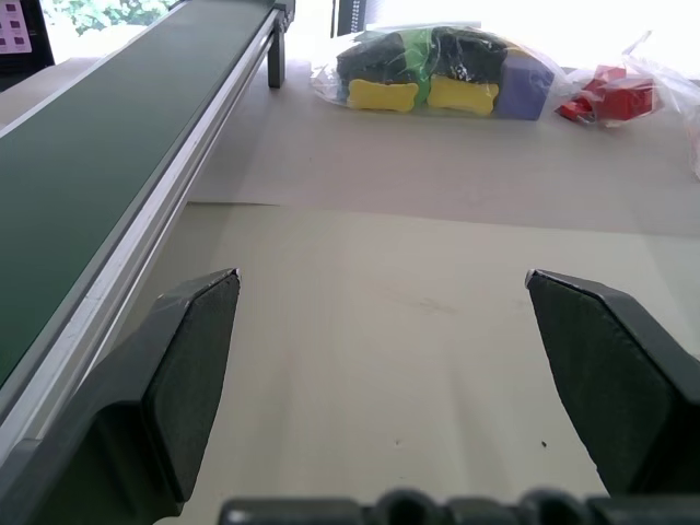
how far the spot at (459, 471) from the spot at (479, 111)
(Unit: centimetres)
35.6 centimetres.
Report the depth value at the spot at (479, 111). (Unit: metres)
0.422 metres.
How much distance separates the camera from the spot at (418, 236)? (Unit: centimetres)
27.7 centimetres.
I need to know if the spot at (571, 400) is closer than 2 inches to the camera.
No.
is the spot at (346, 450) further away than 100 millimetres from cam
Yes.
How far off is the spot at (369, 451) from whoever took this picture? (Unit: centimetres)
17.2 centimetres.
